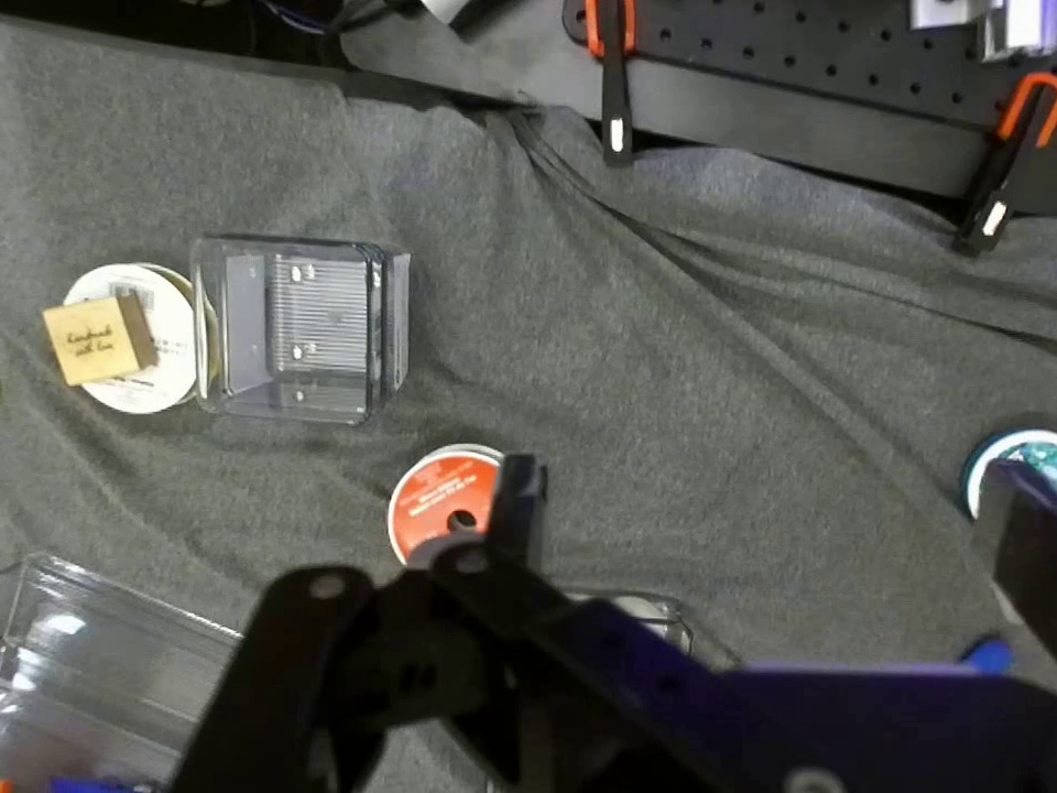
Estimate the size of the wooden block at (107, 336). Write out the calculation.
Physical span: about 5.8 cm
Edge pixels: (55, 350), (147, 327)
Span in pixels = sqrt((147 - 55)^2 + (350 - 327)^2) = 95 px
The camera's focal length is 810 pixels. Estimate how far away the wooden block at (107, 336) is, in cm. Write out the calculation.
Depth = focal length * physical span / span in pixels = 810 * 5.8 / 95 = 49.5 cm
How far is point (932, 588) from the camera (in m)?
0.559
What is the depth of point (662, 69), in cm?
50.3
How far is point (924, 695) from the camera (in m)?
0.092
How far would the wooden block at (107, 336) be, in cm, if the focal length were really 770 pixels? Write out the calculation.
Depth = focal length * physical span / span in pixels = 770 * 5.8 / 95 = 47.0 cm
